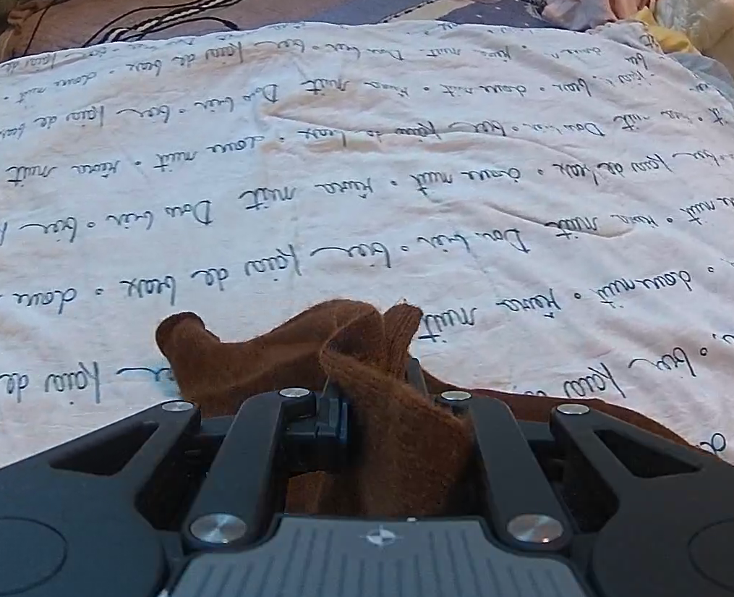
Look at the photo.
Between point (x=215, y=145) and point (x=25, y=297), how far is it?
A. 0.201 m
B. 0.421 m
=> A. 0.201 m
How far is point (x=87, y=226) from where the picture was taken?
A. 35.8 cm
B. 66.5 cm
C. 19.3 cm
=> A. 35.8 cm
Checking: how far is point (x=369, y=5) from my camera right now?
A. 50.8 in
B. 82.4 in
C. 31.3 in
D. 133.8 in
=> C. 31.3 in
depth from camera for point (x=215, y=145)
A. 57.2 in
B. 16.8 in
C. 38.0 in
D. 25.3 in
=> B. 16.8 in
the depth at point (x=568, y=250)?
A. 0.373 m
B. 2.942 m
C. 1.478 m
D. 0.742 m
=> A. 0.373 m
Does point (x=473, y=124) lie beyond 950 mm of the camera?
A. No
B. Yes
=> A. No
